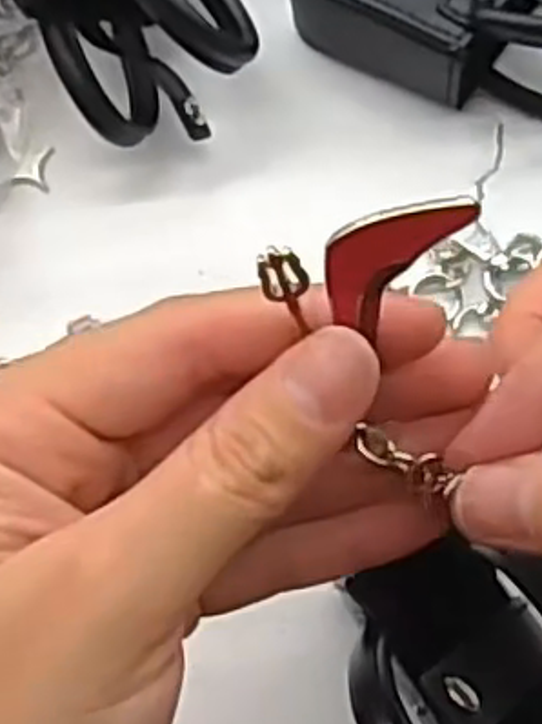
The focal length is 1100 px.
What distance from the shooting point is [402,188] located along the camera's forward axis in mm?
332

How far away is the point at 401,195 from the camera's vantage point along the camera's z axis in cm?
33.1

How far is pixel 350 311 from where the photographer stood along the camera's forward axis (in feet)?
0.577

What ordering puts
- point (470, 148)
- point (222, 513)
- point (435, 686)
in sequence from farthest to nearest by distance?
point (470, 148), point (435, 686), point (222, 513)

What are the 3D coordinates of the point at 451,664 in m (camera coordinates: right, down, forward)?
(0.034, 0.057, 0.206)

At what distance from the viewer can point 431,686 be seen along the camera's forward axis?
0.660ft

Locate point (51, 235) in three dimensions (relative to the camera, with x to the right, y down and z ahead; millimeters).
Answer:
(-66, -38, 337)

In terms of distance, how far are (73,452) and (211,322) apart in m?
0.030

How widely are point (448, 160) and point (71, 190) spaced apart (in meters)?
0.115

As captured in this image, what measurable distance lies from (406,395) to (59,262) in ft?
0.563

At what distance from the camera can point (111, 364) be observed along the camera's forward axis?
0.175m

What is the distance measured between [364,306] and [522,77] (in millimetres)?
179

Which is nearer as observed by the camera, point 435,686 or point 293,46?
point 435,686

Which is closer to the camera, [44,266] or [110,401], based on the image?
[110,401]

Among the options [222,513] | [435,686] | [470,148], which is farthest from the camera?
[470,148]

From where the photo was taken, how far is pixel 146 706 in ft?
0.526

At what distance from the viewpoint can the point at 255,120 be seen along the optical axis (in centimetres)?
34.1

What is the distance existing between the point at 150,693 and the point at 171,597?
14 mm

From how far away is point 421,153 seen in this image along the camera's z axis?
1.091 feet

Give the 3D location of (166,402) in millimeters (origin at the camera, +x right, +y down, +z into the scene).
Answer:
(-17, 7, 178)

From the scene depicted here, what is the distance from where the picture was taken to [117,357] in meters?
0.175

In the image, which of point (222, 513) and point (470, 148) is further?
point (470, 148)
